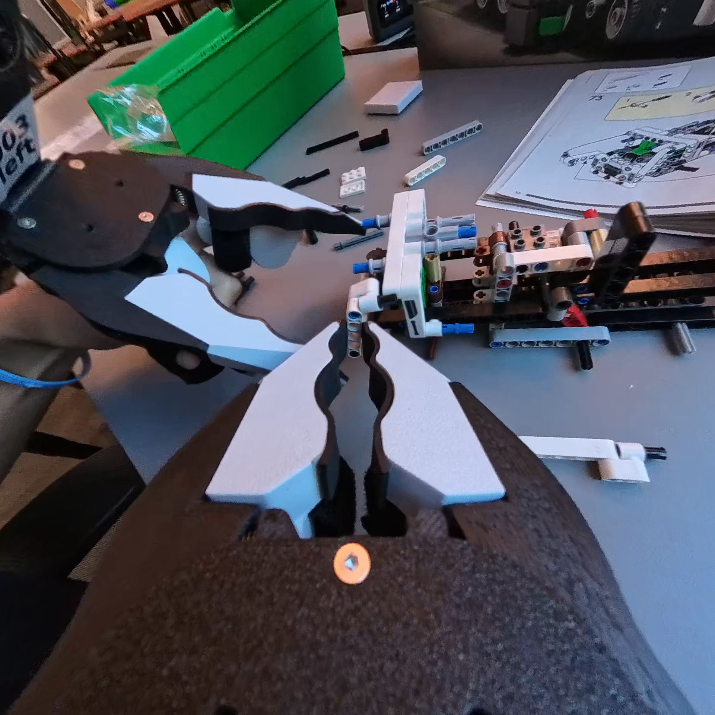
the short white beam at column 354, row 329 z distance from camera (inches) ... 6
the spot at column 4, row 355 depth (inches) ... 7
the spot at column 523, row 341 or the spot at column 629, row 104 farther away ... spot at column 629, row 104
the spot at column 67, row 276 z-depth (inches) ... 5
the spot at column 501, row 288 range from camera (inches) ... 6
